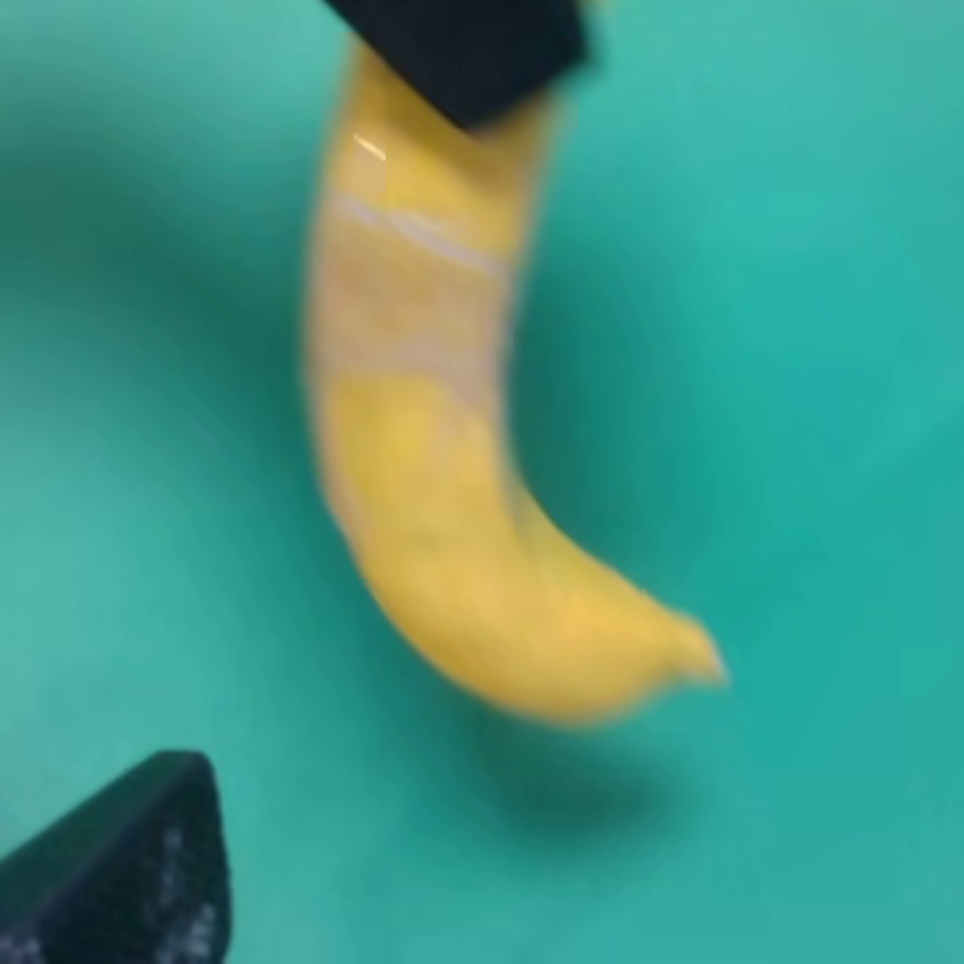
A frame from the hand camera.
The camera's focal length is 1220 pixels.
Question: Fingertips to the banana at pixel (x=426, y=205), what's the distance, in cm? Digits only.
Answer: 10.2

